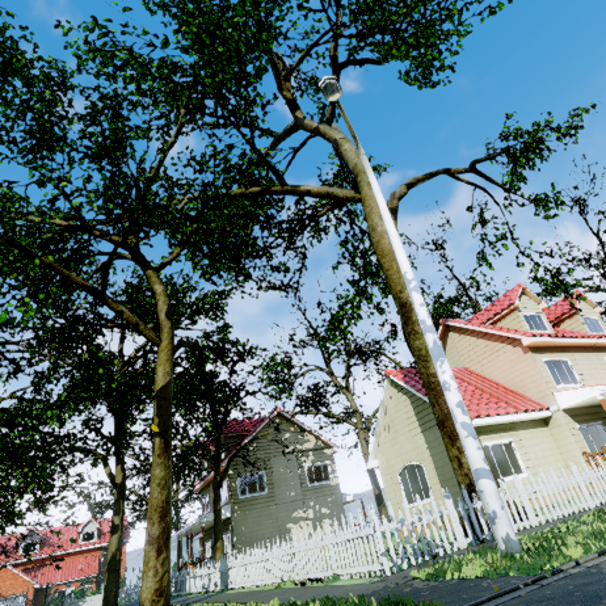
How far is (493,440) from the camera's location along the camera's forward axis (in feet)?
54.2

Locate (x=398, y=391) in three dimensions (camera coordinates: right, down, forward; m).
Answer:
(4.47, 4.02, 19.68)

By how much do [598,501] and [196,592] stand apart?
1730cm

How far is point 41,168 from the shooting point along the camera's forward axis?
16.5 m

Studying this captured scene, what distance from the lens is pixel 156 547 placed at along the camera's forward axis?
13.0 metres

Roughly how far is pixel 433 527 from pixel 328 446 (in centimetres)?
2489

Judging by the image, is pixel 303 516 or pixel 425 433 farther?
pixel 303 516

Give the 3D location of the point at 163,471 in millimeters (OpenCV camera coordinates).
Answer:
(-4320, 5199, 14009)

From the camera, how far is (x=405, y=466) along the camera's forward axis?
18987 mm

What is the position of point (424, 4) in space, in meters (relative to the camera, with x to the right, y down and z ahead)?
(5.76, -14.15, 18.34)

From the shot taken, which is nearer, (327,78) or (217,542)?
(327,78)

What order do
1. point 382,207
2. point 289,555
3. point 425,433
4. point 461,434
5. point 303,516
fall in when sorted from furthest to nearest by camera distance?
point 303,516, point 425,433, point 289,555, point 382,207, point 461,434

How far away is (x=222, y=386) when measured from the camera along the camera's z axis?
84.6ft

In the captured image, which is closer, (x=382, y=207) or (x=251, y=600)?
(x=382, y=207)

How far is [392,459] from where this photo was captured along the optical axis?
65.1 feet

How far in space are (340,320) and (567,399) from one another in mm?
10994

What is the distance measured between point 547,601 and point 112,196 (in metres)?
13.9

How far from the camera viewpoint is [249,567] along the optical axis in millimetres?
14542

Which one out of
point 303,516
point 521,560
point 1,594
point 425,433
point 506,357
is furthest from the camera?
point 1,594

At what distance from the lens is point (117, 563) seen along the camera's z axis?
2536cm

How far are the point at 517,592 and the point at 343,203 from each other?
17.4 m

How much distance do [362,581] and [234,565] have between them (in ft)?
30.1

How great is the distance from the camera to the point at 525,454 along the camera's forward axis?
16.8 metres
